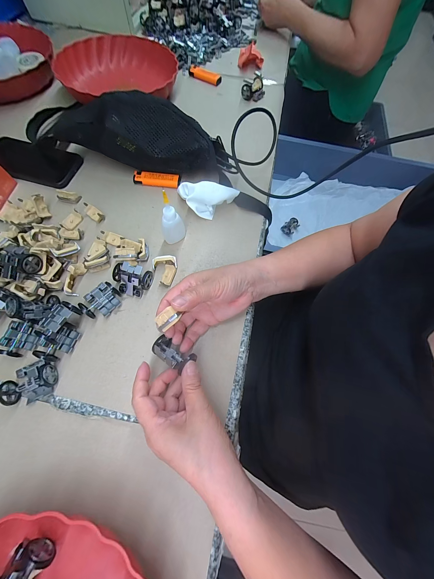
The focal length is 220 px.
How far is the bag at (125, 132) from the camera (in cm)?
38.0
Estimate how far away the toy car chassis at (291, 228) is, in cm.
67.8
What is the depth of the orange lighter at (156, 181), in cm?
39.5
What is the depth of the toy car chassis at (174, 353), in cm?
25.3
